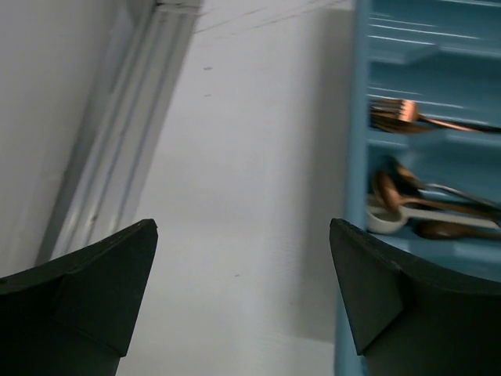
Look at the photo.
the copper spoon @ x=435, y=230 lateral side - Right.
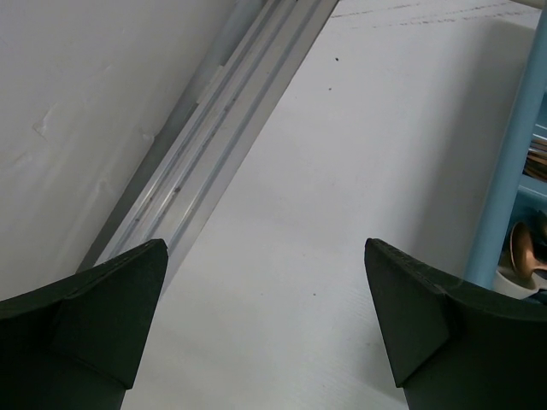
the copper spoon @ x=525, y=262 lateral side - Right.
